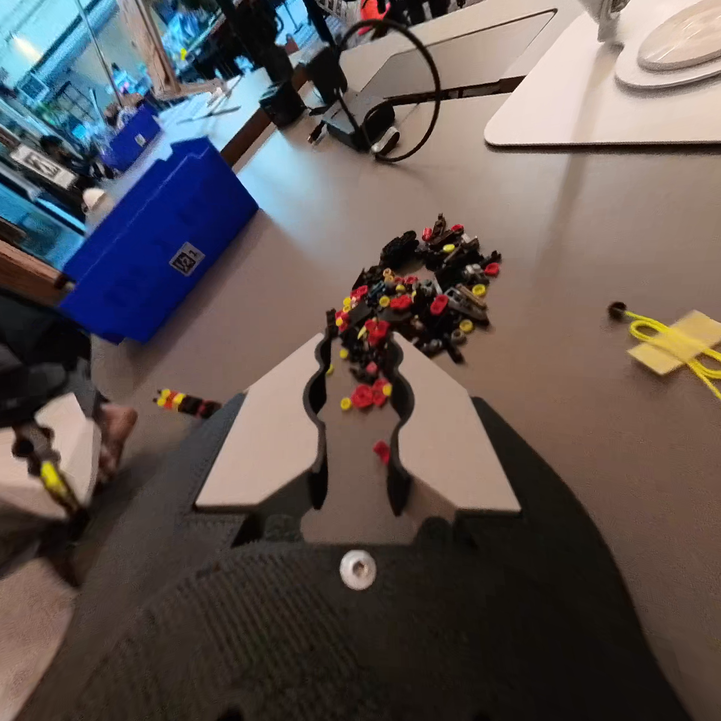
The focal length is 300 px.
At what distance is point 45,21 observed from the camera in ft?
12.19

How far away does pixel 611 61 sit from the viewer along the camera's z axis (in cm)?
22.4

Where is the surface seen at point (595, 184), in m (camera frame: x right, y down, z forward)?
(0.148, -0.111, 0.191)

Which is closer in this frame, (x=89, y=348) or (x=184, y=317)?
(x=184, y=317)

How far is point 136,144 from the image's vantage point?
147.5cm

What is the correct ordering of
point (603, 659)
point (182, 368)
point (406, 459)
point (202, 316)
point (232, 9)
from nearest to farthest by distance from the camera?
1. point (603, 659)
2. point (406, 459)
3. point (182, 368)
4. point (202, 316)
5. point (232, 9)

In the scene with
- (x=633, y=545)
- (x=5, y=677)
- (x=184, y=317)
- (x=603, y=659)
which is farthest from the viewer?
(x=184, y=317)

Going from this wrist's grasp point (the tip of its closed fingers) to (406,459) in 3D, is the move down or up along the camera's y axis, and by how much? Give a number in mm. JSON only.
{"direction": "down", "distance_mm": 38}

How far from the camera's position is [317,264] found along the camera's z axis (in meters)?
0.31

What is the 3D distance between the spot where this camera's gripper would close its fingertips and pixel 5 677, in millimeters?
341

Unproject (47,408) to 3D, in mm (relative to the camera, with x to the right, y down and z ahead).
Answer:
(-234, 35, 226)

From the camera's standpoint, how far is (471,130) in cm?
28.0

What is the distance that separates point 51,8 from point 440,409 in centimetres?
679.3

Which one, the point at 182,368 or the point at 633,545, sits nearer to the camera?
the point at 633,545

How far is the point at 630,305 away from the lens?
15.1 centimetres

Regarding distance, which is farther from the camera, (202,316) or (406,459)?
(202,316)

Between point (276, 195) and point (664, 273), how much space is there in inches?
17.86

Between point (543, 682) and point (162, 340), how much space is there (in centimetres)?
48.7

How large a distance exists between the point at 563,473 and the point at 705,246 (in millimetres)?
130

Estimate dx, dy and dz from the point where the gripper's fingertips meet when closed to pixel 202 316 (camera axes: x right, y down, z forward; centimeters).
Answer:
(-20.3, -4.3, 23.7)

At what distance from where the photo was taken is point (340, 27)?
2.67 m

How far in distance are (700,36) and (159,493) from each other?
358 millimetres

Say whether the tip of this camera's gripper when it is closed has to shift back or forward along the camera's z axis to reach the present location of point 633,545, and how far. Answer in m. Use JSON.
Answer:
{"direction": "back", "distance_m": 0.038}

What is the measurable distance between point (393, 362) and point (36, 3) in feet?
22.27

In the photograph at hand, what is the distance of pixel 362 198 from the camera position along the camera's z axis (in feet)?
1.06

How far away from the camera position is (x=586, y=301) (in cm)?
16.2

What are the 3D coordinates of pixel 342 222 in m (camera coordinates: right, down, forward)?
(-0.019, -0.146, 0.321)
